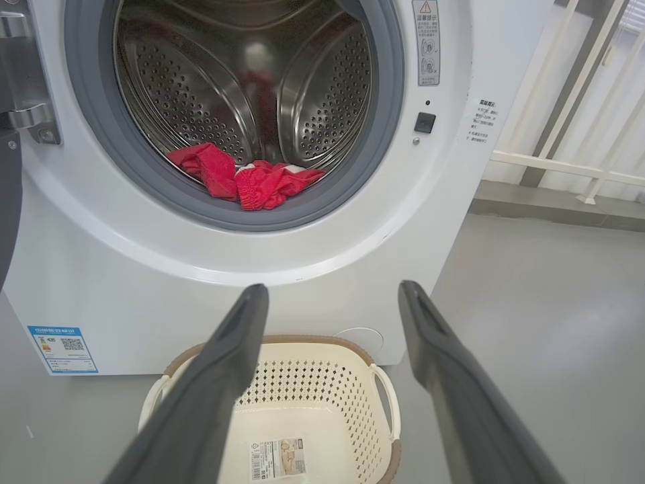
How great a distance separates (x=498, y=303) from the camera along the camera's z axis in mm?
908

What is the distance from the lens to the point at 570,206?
4.501 ft

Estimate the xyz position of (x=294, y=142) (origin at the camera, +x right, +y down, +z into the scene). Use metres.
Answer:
(-0.056, -0.206, 0.692)

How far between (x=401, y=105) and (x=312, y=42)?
33.5cm

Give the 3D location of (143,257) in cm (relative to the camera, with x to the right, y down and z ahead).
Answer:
(-22.0, 2.0, 41.4)

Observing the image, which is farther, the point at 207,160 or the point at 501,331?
the point at 501,331

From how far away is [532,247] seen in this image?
1188 millimetres

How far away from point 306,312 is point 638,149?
1.768 metres

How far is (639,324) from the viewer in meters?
0.909

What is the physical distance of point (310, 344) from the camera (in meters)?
0.499

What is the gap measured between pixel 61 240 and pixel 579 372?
3.487ft

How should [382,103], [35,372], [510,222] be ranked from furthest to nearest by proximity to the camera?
[510,222] > [35,372] > [382,103]

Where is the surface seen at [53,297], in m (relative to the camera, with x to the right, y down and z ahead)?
(-0.336, 0.069, 0.416)

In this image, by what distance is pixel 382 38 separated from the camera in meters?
0.320

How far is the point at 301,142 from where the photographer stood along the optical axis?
2.282ft

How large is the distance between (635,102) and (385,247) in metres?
1.563

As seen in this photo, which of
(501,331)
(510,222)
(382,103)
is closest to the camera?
(382,103)

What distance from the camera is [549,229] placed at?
1.347 meters

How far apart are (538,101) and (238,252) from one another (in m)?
1.400

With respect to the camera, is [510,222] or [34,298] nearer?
[34,298]

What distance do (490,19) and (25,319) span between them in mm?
642

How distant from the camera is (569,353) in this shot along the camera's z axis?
2.603 feet

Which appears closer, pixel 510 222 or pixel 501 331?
pixel 501 331
